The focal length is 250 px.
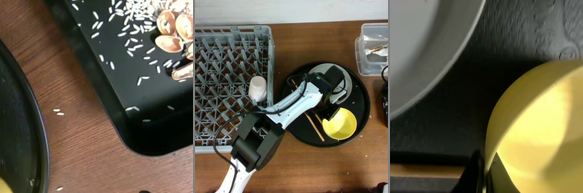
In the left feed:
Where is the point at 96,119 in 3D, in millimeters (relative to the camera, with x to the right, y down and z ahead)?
(-1, 22, 240)

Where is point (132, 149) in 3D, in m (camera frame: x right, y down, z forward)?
(0.028, 0.043, 0.210)

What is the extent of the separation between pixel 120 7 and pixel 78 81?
0.228 feet

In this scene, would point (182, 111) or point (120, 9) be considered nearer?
point (120, 9)

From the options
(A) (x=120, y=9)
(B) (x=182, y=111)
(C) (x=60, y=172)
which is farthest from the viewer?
(C) (x=60, y=172)

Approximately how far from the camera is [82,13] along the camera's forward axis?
0.696 ft

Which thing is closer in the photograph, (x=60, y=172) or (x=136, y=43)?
(x=136, y=43)

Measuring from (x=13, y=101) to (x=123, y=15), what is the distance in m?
0.122

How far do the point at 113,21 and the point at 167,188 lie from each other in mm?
166

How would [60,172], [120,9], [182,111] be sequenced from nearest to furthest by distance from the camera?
[120,9] → [182,111] → [60,172]

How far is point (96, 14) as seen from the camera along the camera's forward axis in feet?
0.697

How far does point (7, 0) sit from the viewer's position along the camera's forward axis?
0.211 metres

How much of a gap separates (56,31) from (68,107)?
2.79 inches

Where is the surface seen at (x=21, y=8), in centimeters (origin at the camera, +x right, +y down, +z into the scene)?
(-6.5, -7.8, 21.3)

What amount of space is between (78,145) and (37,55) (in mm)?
97

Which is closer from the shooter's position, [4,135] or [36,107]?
[36,107]

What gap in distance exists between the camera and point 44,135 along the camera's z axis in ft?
0.736

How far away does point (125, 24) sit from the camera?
0.215 meters

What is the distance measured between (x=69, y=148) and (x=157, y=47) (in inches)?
4.75

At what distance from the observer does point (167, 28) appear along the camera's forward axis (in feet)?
0.706

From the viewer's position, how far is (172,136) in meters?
0.220

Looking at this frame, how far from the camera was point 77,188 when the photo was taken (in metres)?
0.262

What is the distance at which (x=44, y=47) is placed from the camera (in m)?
0.222
